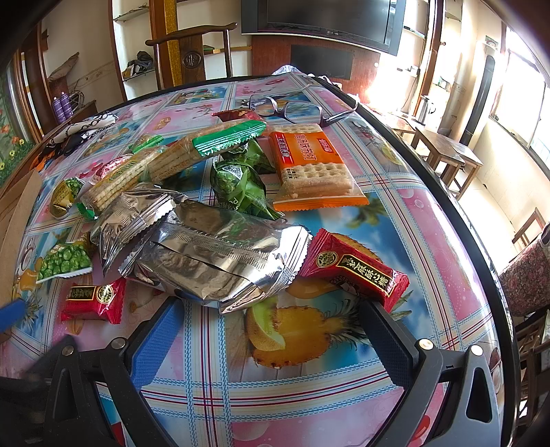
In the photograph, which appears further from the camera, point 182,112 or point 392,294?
point 182,112

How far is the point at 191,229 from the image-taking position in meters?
0.116

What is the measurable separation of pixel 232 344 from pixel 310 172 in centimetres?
12.8

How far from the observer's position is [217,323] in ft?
0.355

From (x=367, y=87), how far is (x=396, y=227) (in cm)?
193.0

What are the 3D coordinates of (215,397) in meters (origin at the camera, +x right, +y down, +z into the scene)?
(-0.029, 0.082, 0.083)

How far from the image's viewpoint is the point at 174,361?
0.093 meters

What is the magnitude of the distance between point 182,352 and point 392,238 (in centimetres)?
15.7

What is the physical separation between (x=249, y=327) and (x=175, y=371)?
0.050 meters

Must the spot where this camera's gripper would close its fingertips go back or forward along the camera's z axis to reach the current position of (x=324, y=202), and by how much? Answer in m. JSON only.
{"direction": "forward", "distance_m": 0.020}

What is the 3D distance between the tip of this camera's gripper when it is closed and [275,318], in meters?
0.021

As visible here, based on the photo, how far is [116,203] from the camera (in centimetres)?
11.0

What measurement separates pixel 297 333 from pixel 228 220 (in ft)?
0.249

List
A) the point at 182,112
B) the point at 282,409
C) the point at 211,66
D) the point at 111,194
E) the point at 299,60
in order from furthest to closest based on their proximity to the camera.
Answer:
the point at 299,60 → the point at 211,66 → the point at 182,112 → the point at 111,194 → the point at 282,409

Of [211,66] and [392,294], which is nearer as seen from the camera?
[392,294]

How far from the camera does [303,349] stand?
0.100m

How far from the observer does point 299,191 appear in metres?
0.149

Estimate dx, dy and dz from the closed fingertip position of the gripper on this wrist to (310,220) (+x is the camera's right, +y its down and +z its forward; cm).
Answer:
(2.7, -4.8, 2.1)

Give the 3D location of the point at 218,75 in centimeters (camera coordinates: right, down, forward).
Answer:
(-27.8, -85.5, 85.2)

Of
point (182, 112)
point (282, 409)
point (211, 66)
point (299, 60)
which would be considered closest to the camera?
point (282, 409)

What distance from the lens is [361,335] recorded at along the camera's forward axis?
0.102 m

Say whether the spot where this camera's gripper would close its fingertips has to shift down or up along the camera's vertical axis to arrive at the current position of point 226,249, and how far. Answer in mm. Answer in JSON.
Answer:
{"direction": "up", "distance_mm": 30}

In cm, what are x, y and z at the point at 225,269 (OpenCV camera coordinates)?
(-2.3, 1.6, 10.2)

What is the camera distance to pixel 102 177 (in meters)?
0.164

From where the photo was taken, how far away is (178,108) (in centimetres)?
31.8

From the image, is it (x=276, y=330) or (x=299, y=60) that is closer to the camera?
(x=276, y=330)

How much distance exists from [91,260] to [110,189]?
63 millimetres
